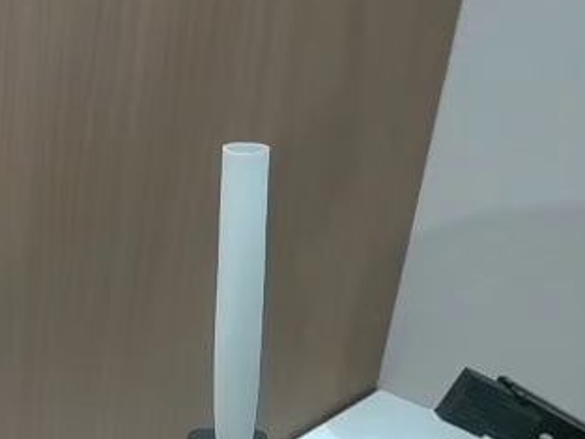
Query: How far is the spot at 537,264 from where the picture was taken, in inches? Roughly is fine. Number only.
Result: 30
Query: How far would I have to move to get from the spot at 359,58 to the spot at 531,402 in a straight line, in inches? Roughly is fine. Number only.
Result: 16
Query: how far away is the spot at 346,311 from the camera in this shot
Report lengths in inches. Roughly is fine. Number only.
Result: 29
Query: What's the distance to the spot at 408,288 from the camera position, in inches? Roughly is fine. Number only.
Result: 33
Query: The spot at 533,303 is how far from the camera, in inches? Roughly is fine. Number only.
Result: 30
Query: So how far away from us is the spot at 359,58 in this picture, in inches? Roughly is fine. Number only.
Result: 25
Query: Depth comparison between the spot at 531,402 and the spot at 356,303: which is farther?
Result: spot at 356,303
